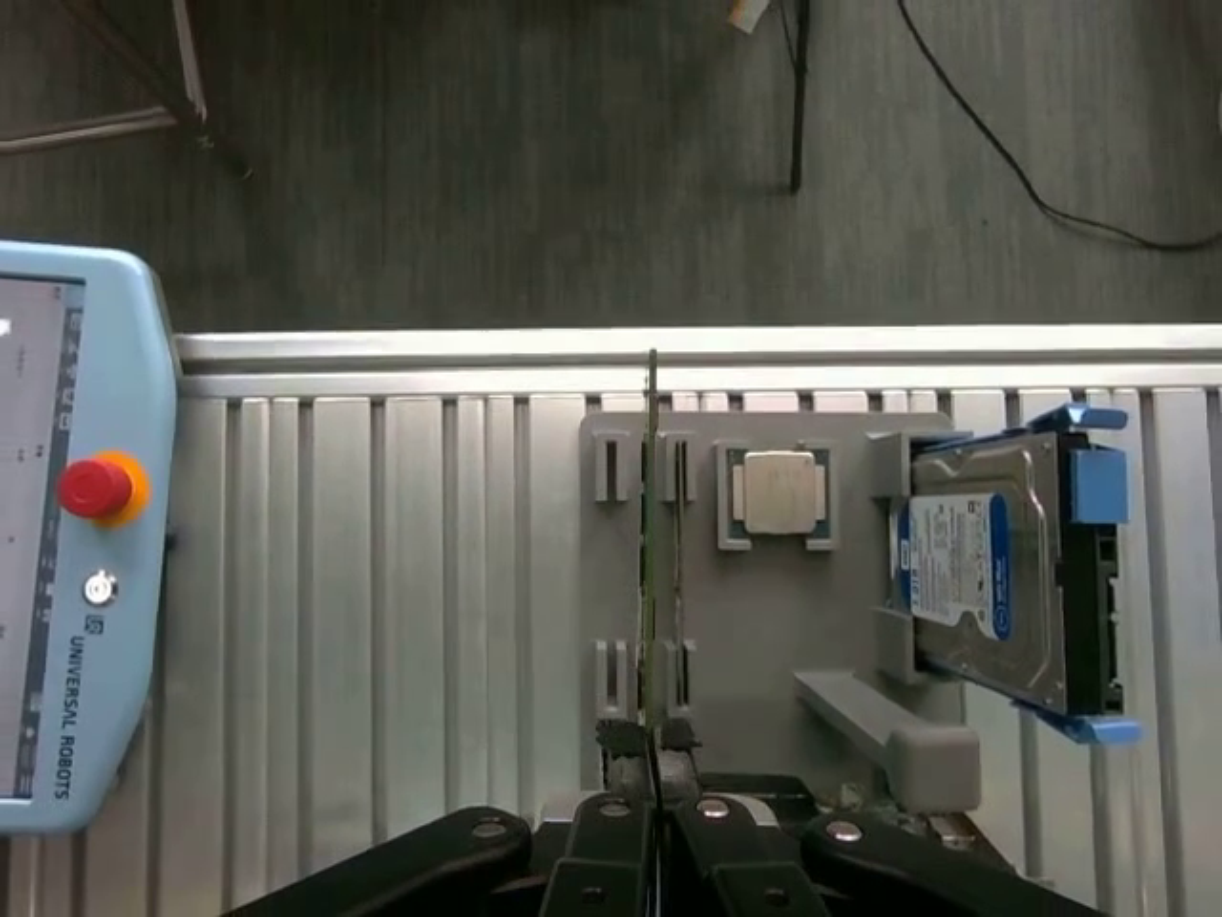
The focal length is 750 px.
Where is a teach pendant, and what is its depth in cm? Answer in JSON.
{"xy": [67, 574], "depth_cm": 37.5}
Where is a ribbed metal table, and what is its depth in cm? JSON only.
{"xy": [382, 574], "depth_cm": 41.1}
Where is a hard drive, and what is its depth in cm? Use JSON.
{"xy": [995, 574], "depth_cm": 30.4}
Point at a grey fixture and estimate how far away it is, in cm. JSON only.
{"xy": [766, 631], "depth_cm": 40.7}
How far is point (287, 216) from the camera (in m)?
1.257
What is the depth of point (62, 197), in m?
1.252
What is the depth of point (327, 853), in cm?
39.9
